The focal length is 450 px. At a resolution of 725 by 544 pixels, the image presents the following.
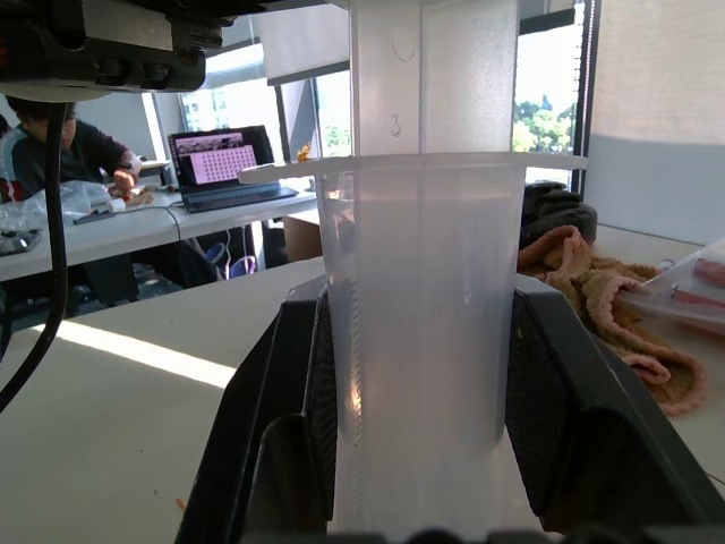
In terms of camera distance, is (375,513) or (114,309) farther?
(114,309)

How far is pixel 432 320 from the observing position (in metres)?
0.08

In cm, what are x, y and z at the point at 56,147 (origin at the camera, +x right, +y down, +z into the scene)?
(-12.7, -5.2, 18.6)

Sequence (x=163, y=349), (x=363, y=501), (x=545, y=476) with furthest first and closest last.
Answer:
(x=163, y=349)
(x=363, y=501)
(x=545, y=476)

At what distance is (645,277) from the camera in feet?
1.46

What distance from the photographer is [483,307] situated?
0.08m

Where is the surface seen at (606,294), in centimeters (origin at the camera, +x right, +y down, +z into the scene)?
(20.3, 1.9, 36.5)

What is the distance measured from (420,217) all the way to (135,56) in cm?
7.6

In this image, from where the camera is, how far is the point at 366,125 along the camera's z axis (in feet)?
0.25

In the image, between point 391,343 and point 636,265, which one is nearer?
point 391,343

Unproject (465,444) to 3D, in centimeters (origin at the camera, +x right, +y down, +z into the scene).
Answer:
(2.0, 3.2, 8.4)

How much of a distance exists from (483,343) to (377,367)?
1.9 centimetres

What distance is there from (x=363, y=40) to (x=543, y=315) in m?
0.05

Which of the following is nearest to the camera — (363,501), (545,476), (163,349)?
(545,476)

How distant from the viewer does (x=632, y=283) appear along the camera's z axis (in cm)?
38.1

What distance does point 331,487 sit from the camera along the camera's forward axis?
2.70 inches

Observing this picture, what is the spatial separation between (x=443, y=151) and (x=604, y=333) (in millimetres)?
344

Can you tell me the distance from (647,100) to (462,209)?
90.3 cm

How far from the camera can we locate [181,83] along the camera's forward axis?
0.12 metres

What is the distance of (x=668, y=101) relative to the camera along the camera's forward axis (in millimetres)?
744

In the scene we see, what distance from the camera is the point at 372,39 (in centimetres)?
7.2

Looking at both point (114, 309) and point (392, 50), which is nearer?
point (392, 50)

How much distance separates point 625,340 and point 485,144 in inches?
13.09
